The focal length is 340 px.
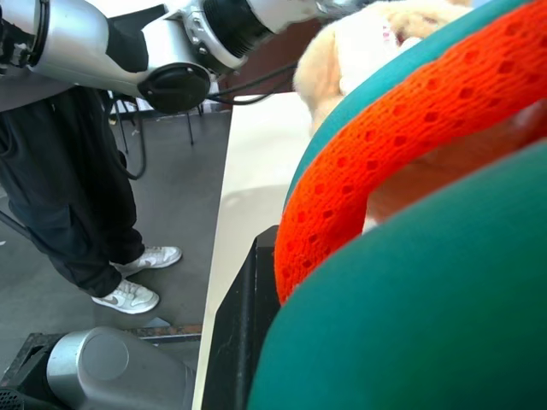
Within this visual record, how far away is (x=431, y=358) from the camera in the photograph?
0.049 metres

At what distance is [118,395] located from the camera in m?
0.336

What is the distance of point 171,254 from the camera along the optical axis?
1.219 m

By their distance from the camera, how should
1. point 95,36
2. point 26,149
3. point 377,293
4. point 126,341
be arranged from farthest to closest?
point 26,149
point 126,341
point 95,36
point 377,293

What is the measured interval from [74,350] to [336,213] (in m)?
0.369

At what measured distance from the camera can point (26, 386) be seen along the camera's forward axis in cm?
30.5

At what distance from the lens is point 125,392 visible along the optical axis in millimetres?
342

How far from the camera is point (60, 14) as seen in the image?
0.237 meters

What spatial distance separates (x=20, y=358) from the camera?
3.085 feet

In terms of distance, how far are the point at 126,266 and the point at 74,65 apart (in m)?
1.004

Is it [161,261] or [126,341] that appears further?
[161,261]

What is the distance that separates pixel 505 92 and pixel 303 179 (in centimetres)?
3.5

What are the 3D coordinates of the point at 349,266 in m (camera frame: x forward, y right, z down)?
(0.053, 0.013, 0.010)

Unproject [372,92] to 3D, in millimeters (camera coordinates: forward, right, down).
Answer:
(59, 18, -20)

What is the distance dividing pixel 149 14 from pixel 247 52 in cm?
9.3

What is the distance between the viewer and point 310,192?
0.060 m

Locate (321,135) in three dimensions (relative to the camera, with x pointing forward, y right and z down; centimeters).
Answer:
(6.3, 1.0, -1.3)

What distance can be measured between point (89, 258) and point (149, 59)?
2.672 ft

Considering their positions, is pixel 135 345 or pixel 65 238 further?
pixel 65 238

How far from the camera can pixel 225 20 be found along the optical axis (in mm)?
268

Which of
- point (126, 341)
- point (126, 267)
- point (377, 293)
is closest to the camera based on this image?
point (377, 293)
